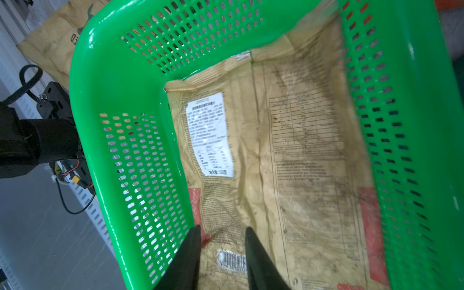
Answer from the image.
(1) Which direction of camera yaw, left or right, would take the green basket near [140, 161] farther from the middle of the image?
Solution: right
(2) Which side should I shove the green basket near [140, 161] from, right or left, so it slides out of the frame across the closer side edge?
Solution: right
